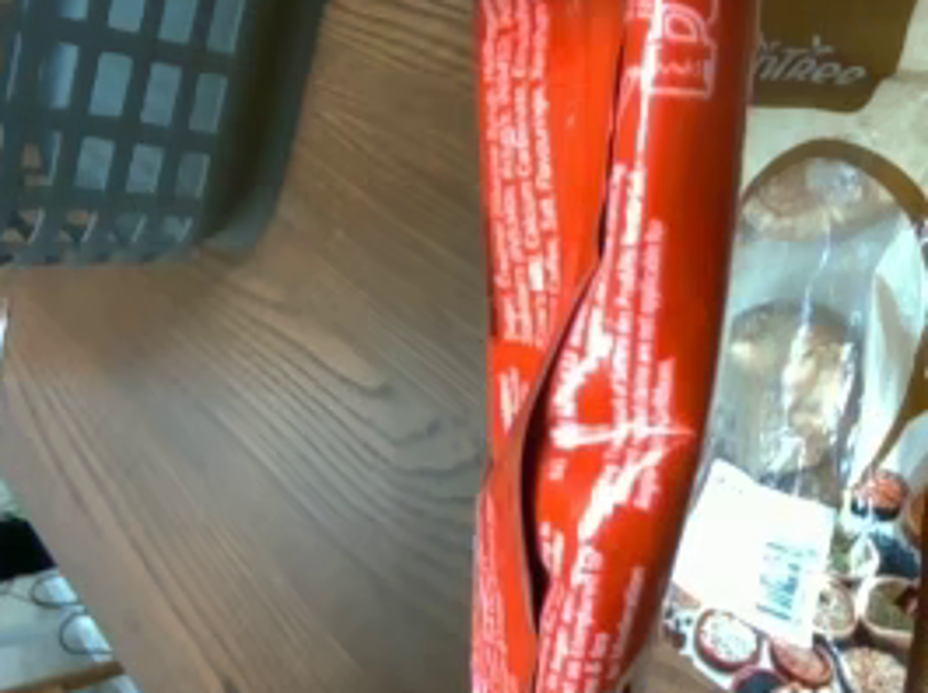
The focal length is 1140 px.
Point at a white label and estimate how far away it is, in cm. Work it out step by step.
Pixel: (758, 530)
Endpoints: (736, 609), (787, 494)
Apparent span = √((787 - 736)² + (609 - 494)²) = 126 px
Actual span ≈ 3.6 cm
Depth = focal length · actual span / apparent span = 1140 · 3.6 / 126 = 32.6 cm
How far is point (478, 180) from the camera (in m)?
0.452
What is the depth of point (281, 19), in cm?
51.9
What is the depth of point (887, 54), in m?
0.301
